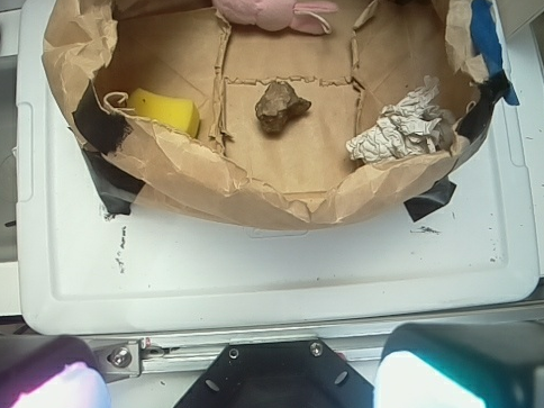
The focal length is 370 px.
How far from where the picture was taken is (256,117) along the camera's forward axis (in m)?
0.294

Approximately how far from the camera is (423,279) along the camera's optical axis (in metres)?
0.290

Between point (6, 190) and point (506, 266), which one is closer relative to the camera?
point (506, 266)

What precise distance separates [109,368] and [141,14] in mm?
285

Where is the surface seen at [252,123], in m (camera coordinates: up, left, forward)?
(0.063, 0.015, 0.293)

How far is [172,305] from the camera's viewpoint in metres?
0.271

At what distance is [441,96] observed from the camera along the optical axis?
0.261 meters

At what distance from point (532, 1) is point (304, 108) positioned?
201 millimetres

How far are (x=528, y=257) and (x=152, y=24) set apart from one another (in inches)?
14.03

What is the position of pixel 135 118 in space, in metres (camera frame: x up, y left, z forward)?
(0.038, 0.060, 0.160)

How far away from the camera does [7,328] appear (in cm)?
28.3

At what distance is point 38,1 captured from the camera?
0.992 feet

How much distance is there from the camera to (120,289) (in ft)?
0.889

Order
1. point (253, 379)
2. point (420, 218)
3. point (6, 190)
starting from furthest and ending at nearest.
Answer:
point (6, 190)
point (420, 218)
point (253, 379)

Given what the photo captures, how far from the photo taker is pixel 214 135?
277 millimetres

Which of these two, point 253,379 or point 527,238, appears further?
point 527,238

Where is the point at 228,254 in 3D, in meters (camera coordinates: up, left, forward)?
(-0.038, 0.033, 0.281)

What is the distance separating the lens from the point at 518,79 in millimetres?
326

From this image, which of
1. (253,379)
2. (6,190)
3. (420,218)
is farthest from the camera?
(6,190)

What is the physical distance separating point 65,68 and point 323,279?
218 mm

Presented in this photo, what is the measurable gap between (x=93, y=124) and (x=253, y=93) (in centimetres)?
15.5

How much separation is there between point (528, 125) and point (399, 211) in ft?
0.453
